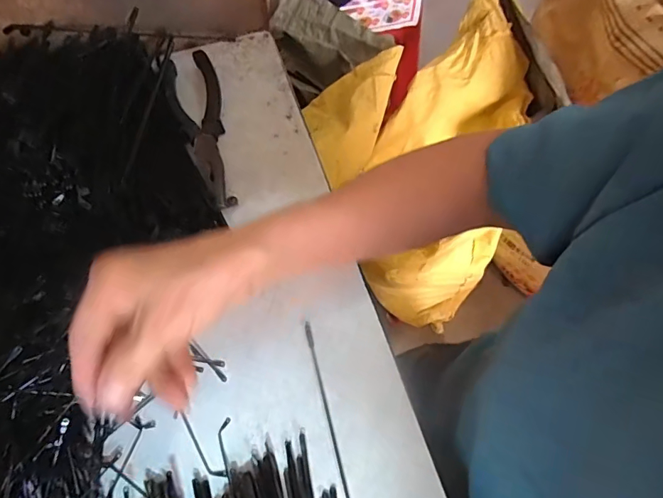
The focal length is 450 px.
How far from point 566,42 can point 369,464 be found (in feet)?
2.70

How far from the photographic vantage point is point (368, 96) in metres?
0.65

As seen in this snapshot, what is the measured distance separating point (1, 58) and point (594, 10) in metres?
0.86

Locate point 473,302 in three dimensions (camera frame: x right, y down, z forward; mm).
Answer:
(336, 126, 1083)

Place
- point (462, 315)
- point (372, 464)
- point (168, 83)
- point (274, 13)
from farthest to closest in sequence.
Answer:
point (462, 315) → point (274, 13) → point (168, 83) → point (372, 464)

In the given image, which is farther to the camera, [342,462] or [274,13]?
[274,13]

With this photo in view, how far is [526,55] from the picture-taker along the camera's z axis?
2.819 ft

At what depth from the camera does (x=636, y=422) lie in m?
0.18

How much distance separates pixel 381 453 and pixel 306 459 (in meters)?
0.05

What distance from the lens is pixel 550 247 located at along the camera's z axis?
0.952ft

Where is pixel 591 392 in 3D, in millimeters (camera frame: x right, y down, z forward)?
(115, 63, 204)

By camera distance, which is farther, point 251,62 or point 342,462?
point 251,62

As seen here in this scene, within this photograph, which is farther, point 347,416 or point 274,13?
point 274,13

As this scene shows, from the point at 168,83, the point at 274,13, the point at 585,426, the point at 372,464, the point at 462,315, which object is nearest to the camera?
the point at 585,426

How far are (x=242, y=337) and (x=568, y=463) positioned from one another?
21.3 centimetres

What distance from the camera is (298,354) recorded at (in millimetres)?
325

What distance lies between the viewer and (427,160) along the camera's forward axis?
12.28 inches

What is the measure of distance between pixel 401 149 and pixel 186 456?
0.68 meters

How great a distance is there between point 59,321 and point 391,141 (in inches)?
25.88

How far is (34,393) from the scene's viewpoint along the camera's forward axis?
0.897 ft

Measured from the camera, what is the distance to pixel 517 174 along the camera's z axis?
0.29 metres

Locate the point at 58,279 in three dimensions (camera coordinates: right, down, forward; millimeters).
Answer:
(-203, 23, 326)

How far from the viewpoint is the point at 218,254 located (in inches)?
9.15
